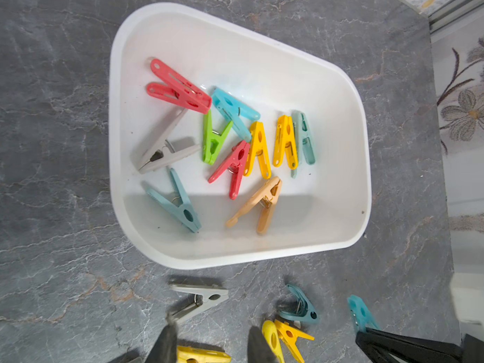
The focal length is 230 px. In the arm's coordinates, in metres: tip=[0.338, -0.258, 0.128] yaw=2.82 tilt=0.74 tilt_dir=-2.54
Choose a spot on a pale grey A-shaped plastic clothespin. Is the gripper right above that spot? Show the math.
Pale grey A-shaped plastic clothespin: pixel (210, 296)
Going straight down, the gripper lands at: (144, 280)
Offset right in the image ≈ 0.055 m
Offset up in the image ≈ -0.016 m
Image right, in the arm's axes = (cos(yaw), sin(yaw)) = (cos(2.82), sin(2.82)) = (-0.949, 0.316)
Image up, in the arm's axes = (-sin(yaw), cos(yaw)) = (-0.316, -0.949)
Move = offset right × image right + offset up × image up = 0.055 × (-0.949, 0.316) + (-0.016) × (-0.316, -0.949) = (-0.047, 0.033) m
New position = tip + move = (0.338, -0.258) + (-0.047, 0.033) = (0.291, -0.225) m
Distance to move = √((-0.047)² + 0.033²) = 0.057 m
Lined up (within 0.02 m)? 0.057 ≥ 0.02, so no
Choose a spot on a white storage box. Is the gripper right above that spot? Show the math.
White storage box: pixel (273, 76)
Going straight down, the gripper lands at: (144, 280)
Offset right in the image ≈ 0.107 m
Offset up in the image ≈ 0.175 m
Image right, in the arm's axes = (cos(yaw), sin(yaw)) = (cos(2.82), sin(2.82)) = (-0.949, 0.316)
Image up, in the arm's axes = (-sin(yaw), cos(yaw)) = (-0.316, -0.949)
Move = offset right × image right + offset up × image up = 0.107 × (-0.949, 0.316) + 0.175 × (-0.316, -0.949) = (-0.157, -0.132) m
New position = tip + move = (0.338, -0.258) + (-0.157, -0.132) = (0.181, -0.390) m
Distance to move = √((-0.157)² + (-0.132)²) = 0.205 m
Lined up (within 0.02 m)? 0.205 ≥ 0.02, so no
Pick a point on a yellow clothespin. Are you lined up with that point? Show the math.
Yellow clothespin: pixel (191, 357)
Going straight down, the gripper lands at: (144, 280)
Offset right in the image ≈ 0.038 m
Offset up in the image ≈ -0.061 m
Image right, in the arm's axes = (cos(yaw), sin(yaw)) = (cos(2.82), sin(2.82)) = (-0.949, 0.316)
Image up, in the arm's axes = (-sin(yaw), cos(yaw)) = (-0.316, -0.949)
Move = offset right × image right + offset up × image up = 0.038 × (-0.949, 0.316) + (-0.061) × (-0.316, -0.949) = (-0.017, 0.070) m
New position = tip + move = (0.338, -0.258) + (-0.017, 0.070) = (0.321, -0.188) m
Distance to move = √((-0.017)² + 0.070²) = 0.072 m
Lined up (within 0.02 m)? 0.072 ≥ 0.02, so no
